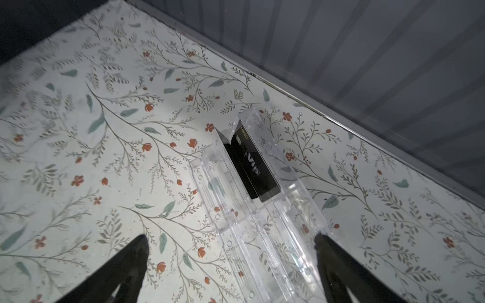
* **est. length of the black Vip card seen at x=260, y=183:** 8 centimeters.
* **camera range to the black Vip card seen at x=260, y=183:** 19 centimeters.
